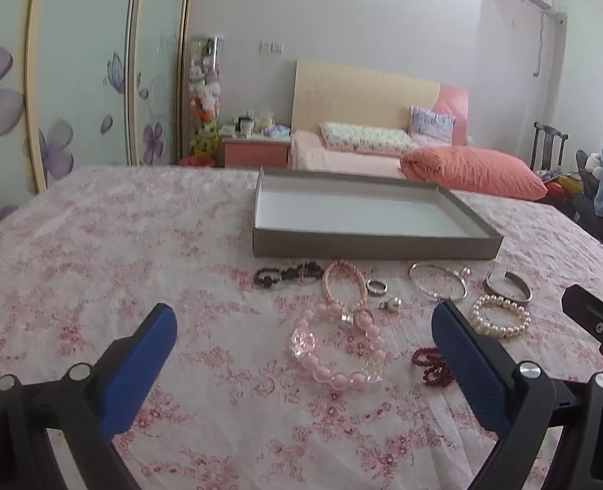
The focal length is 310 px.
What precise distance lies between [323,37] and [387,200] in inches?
80.51

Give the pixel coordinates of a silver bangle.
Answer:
[438,286]

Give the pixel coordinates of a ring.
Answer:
[377,286]

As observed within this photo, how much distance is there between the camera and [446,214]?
0.481 meters

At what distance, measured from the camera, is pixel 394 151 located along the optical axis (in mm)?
1895

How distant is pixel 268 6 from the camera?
5.793ft

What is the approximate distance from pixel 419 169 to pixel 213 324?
1548mm

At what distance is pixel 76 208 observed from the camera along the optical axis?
1.233ft

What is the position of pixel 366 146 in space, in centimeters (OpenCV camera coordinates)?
(41.4, -62.4, 187.8)

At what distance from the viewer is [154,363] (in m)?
0.087

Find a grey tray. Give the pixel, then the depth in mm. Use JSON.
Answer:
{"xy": [372, 248], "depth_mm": 333}

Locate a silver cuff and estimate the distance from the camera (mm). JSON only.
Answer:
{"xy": [508, 288], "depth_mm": 313}

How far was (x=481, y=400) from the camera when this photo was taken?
69 millimetres

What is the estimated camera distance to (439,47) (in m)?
1.973

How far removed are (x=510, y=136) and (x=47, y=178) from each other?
3.467 meters

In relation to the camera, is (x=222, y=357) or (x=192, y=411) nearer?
(x=192, y=411)

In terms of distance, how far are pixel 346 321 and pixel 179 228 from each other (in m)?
0.231

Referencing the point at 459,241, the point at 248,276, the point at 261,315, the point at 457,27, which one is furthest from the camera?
the point at 457,27

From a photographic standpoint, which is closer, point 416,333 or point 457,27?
point 416,333

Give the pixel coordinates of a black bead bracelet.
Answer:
[287,276]

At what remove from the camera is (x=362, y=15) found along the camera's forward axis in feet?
6.040

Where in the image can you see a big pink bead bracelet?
[337,353]

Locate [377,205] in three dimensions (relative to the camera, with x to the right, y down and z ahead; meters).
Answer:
(0.120, -0.062, 0.479)
